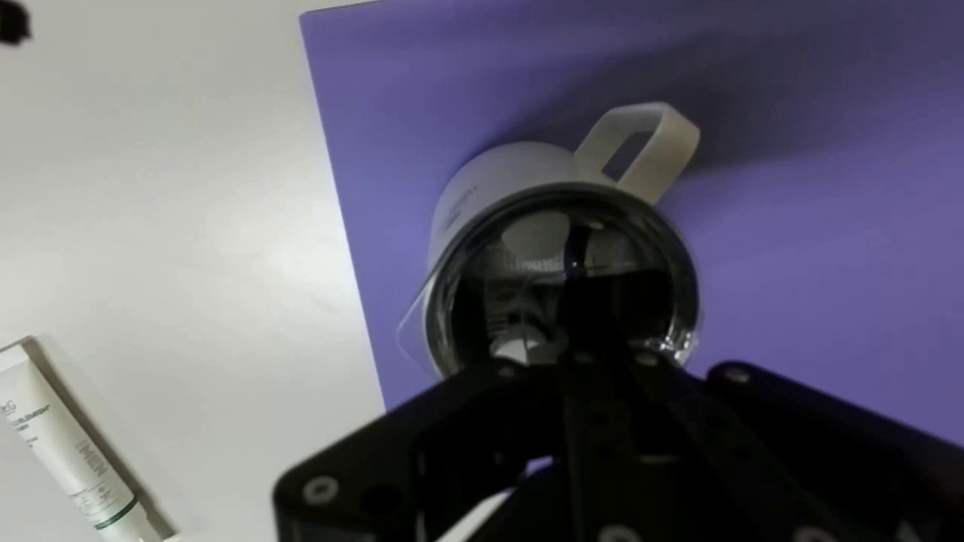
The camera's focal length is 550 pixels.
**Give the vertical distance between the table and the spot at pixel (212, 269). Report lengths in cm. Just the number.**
0.0

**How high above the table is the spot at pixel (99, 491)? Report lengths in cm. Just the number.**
1.6

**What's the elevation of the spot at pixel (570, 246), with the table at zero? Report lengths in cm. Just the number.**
9.9

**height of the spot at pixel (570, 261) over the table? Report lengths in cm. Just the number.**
10.0

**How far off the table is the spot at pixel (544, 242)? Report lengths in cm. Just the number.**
9.9

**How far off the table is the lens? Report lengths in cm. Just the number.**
25.7

